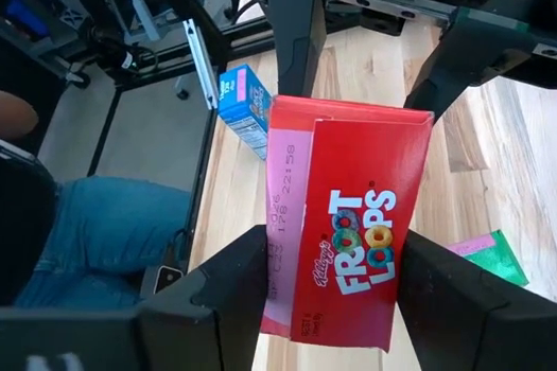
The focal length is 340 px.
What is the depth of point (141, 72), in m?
0.745
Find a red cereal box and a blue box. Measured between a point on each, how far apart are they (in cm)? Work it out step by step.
Red cereal box: pixel (348, 147), depth ≈ 8.0 cm
Blue box: pixel (244, 102), depth ≈ 42.3 cm
Offset across the image ≈ 12.0 cm
Depth offset = 42.3 - 8.0 = 34.3 cm
Straight-line distance = sqrt(offset across the image^2 + depth offset^2) = sqrt(12.0^2 + 34.3^2) = 36.3 cm
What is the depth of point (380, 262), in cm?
9.1
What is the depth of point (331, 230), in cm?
8.7
